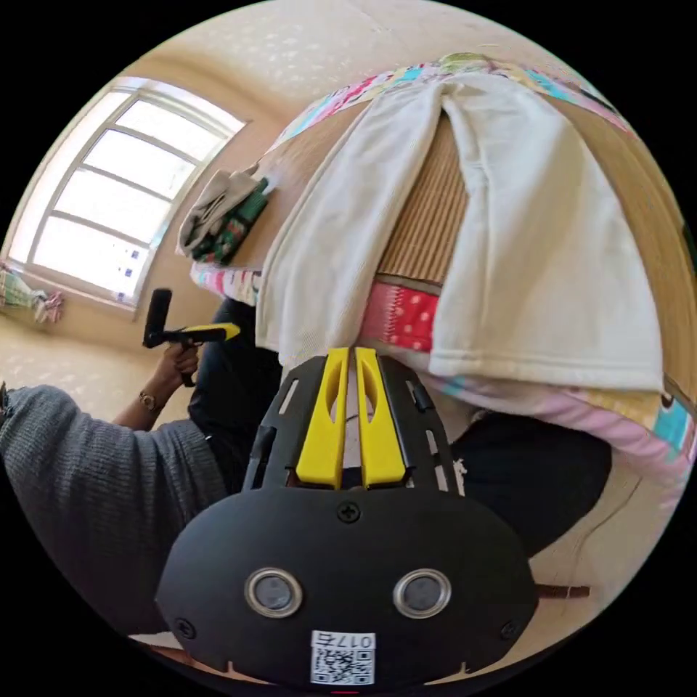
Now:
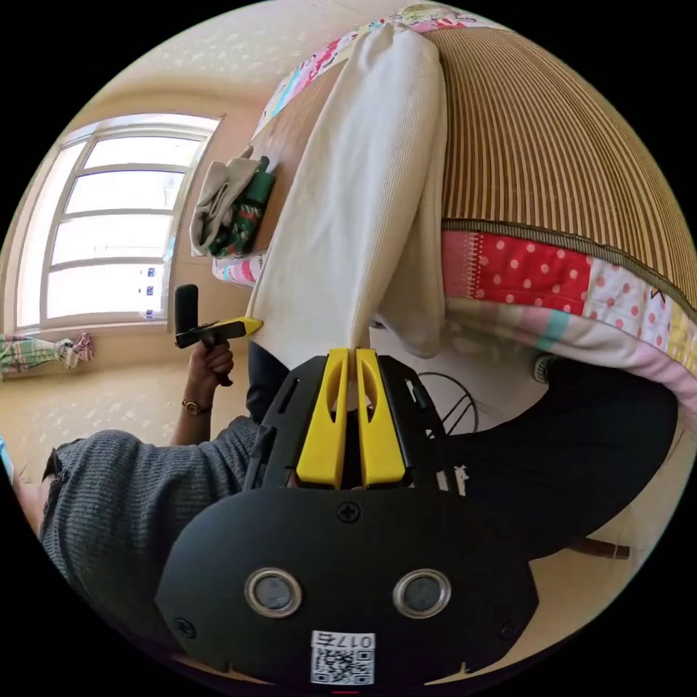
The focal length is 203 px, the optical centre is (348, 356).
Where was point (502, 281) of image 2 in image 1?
[412, 330]
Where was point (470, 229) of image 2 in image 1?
[393, 283]
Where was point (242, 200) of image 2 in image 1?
[233, 214]
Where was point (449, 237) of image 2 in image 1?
[376, 288]
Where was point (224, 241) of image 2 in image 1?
[207, 248]
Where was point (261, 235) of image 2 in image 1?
[240, 252]
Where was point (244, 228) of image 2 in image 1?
[227, 241]
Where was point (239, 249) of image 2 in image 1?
[218, 259]
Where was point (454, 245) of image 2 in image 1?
[377, 295]
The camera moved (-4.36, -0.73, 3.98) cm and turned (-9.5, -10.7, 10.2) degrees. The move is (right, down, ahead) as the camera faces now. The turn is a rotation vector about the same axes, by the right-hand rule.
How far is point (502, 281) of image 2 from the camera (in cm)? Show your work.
In image 1: (412, 330)
Lens distortion: too large to triangulate
Estimated depth ~ 14.7 cm
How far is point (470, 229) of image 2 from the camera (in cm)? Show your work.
In image 1: (393, 283)
Lens distortion: too large to triangulate
Estimated depth ~ 14.7 cm
